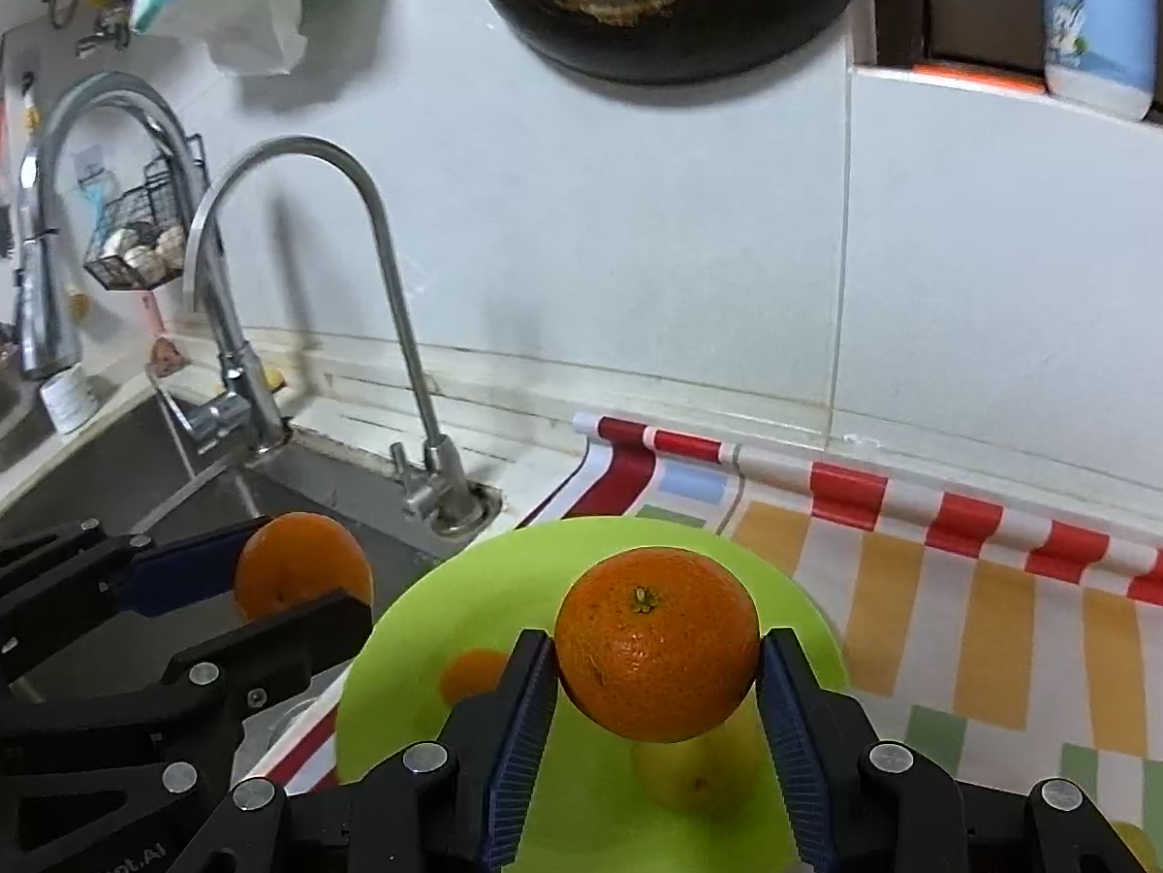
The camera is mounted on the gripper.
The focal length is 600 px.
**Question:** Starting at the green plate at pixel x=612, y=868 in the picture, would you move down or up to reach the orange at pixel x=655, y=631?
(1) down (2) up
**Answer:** (2)

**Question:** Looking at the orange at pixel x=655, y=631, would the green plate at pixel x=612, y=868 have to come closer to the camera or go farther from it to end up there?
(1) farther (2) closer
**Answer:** (2)

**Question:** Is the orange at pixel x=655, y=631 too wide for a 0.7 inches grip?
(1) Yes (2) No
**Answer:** (1)

